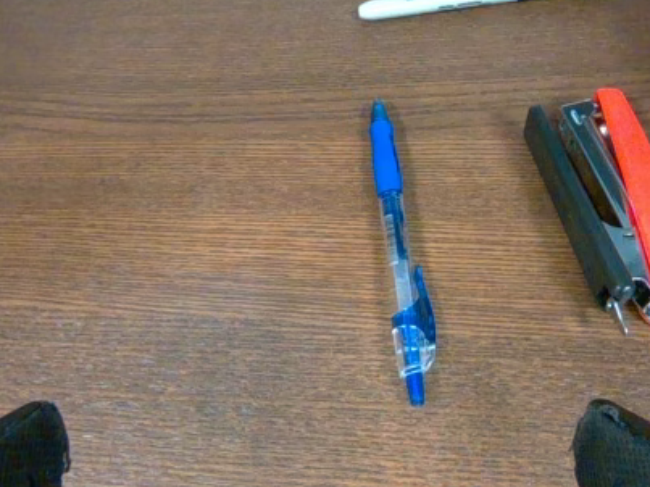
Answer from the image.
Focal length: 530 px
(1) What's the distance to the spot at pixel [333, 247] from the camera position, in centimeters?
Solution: around 23 cm
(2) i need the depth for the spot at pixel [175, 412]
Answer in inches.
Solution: around 8 in
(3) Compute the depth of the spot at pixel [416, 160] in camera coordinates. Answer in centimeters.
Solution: around 24 cm
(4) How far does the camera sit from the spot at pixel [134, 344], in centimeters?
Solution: around 22 cm
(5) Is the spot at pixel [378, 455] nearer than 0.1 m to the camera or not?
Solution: no
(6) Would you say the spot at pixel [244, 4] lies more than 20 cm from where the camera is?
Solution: yes
